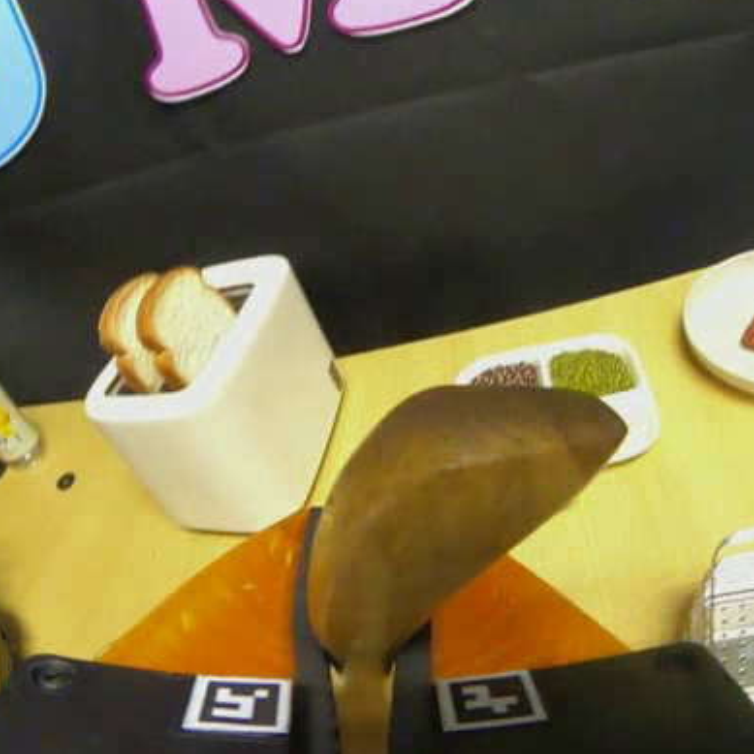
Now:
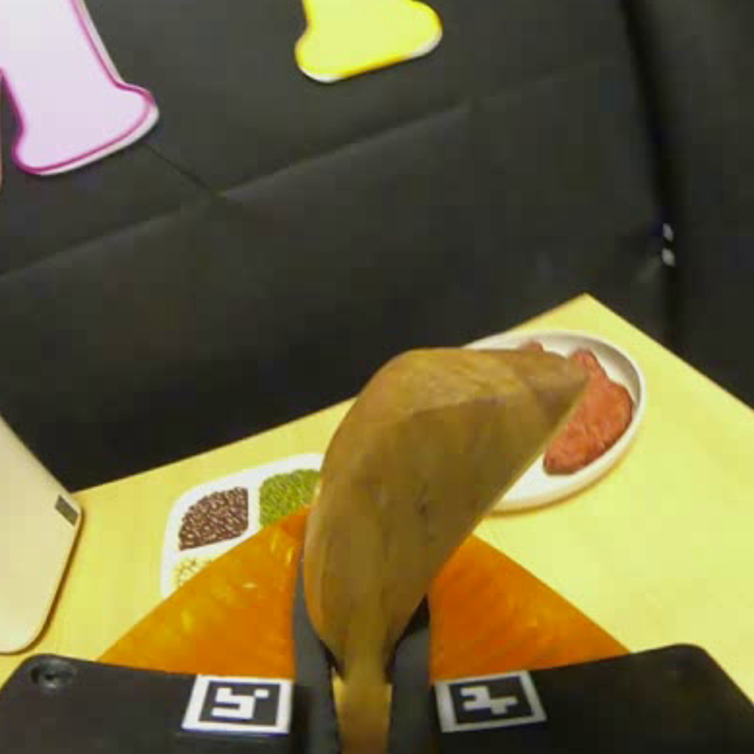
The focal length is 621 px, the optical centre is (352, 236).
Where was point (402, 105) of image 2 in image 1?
[694, 22]
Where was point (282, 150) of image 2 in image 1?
[588, 43]
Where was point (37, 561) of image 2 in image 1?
[308, 429]
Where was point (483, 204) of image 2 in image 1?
[752, 129]
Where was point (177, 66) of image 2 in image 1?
out of view
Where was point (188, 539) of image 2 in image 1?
hidden
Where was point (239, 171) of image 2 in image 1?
[551, 61]
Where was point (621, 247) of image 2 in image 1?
out of view
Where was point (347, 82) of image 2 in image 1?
out of view
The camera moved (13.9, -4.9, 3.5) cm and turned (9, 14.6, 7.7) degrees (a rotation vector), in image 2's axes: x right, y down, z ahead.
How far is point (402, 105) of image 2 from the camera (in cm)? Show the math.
In image 1: (694, 22)
Lens distortion: too large to triangulate
Depth by eye: about 66.4 cm
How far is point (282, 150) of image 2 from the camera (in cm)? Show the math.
In image 1: (588, 43)
Lens distortion: too large to triangulate
Depth by eye: about 63.7 cm
